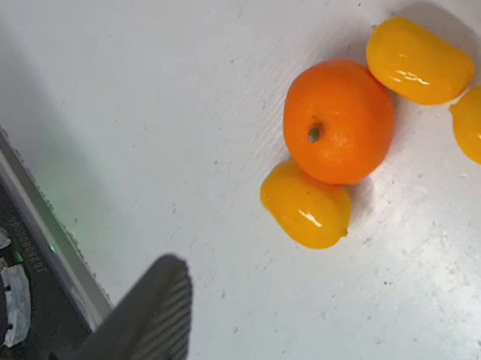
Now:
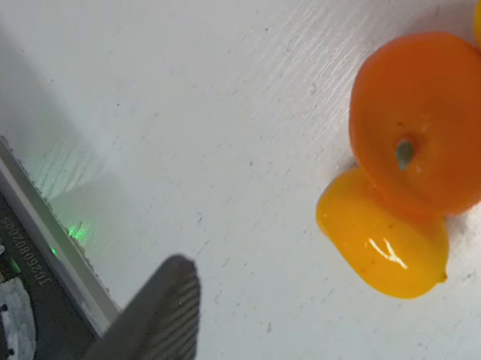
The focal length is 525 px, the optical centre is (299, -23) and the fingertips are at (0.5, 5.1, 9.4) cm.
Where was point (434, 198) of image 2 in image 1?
[338, 174]
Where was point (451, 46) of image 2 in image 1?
[354, 70]
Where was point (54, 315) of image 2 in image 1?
[46, 298]
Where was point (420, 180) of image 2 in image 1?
[329, 160]
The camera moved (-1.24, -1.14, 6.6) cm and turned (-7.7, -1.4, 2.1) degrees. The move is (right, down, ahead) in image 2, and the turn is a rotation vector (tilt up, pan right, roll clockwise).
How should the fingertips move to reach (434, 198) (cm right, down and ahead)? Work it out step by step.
Match in image 1: (338, 174)
Lens distortion: small
Without the rotation = (338, 174) rotated by (7.7, 1.4, -2.1) degrees = (355, 96)
Parallax in y = 96 − 198 = -102 px
Pixels from centre = 96 − (-23) = 119 px
Depth = (focal length × move down − pixels from centre × move ahead) / parallax = (525 × (-1.14) − 119 × 6.6) / (-102) = (-598.5 − 785.4) / (-102) = -1383.9 / (-102) = 13.6 cm
Right of the camera ≈ 3.5 cm
Down from the camera ≈ 5.3 cm
Offset = (right, down, depth) − fingertips = (3.5, 5.3, 13.6) − (0.5, 5.1, 9.4) = (3.0, 0.2, 4.2) cm
Between the fingers? no
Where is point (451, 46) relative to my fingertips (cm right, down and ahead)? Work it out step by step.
Match in image 1: (354, 70)
Lens distortion: small
Without the rotation = (354, 70) rotated by (7.7, 1.4, -2.1) degrees = (368, -4)
Parallax in x = 368 − 451 = -83 px
Pixels from centre = 368 − 299 = 69 px
Depth = (focal length × move right − pixels from centre × move ahead) / parallax = (525 × (-1.24) − 69 × 6.6) / (-83) = (-651 − 455.4) / (-83) = -1106.4 / (-83) = 13.3 cm
Right of the camera ≈ 3.9 cm
Down from the camera ≈ 1.6 cm
Offset = (right, down, depth) − fingertips = (3.9, 1.6, 13.3) − (0.5, 5.1, 9.4) = (3.4, -3.5, 3.9) cm
Between the fingers? no
